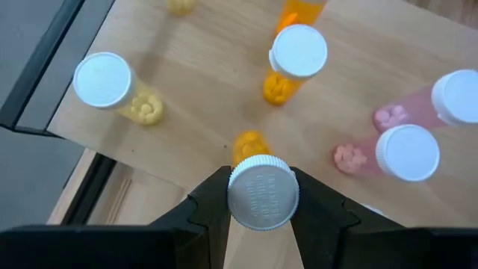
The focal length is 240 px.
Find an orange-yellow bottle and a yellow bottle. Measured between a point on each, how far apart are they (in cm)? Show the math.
Orange-yellow bottle: pixel (306, 16), depth ≈ 13.8 cm
Yellow bottle: pixel (297, 52), depth ≈ 11.1 cm
Offset across the image ≈ 3.3 cm
Depth offset = 13.8 - 11.1 = 2.7 cm
Distance = √(offset across the image² + depth offset²) = √(3.3² + 2.7²) = 4.3 cm
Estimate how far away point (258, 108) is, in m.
0.168
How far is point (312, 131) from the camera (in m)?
0.166
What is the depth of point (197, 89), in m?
0.171
